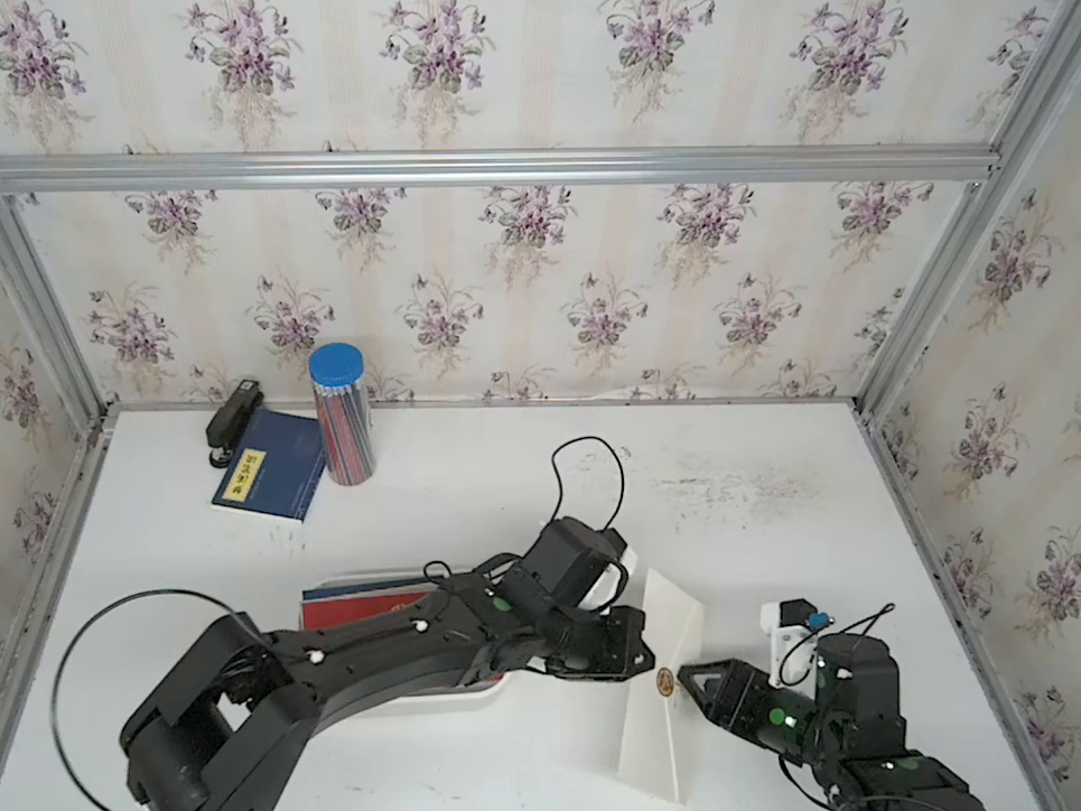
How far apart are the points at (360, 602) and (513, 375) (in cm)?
47.8
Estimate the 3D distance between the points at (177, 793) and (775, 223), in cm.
97.4
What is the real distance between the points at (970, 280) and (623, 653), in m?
0.736
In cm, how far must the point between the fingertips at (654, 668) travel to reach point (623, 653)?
11.0
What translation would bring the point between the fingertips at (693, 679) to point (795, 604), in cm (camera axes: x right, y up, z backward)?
8.1, 9.1, 6.9
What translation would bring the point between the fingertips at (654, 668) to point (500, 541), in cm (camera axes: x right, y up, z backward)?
-16.8, 14.3, 19.9
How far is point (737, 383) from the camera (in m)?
1.263
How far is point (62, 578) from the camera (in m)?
1.058
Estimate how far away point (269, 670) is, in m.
0.518
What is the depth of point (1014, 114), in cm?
93.0
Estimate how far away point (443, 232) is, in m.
1.067
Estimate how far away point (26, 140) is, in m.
0.946
